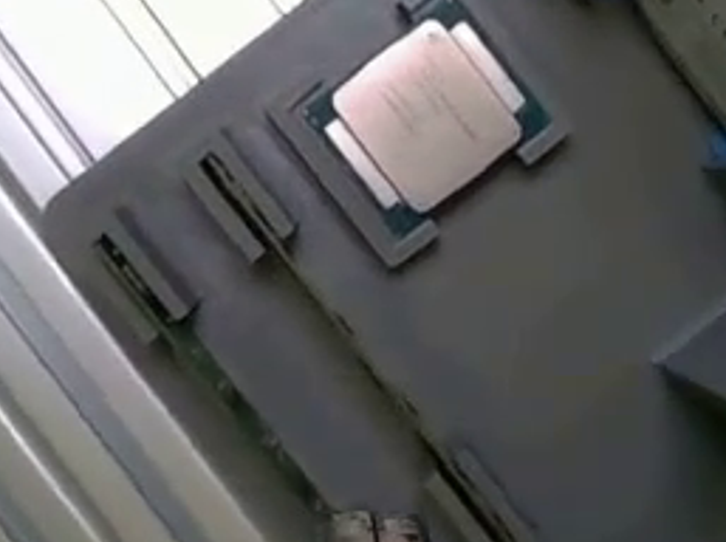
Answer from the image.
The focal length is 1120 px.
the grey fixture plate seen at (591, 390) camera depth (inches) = 12.8
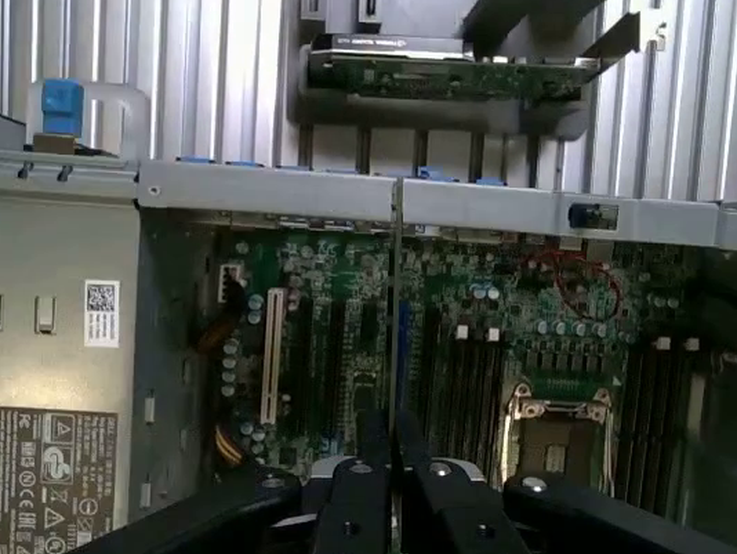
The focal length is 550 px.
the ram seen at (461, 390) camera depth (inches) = 14.6
